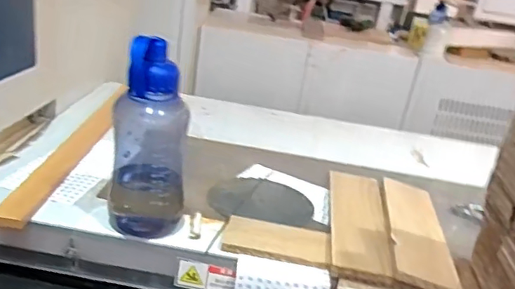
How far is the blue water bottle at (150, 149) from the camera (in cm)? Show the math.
Opposite edges: (156, 36), (142, 238)
Physical span: about 28.3 cm
Span in the image = sqrt((156 - 142)^2 + (238 - 36)^2) = 202 px
Focal length: about 540 px
Distance from the camera = focal length * physical span / span in the image = 540 * 28.3 / 202 = 75.7 cm
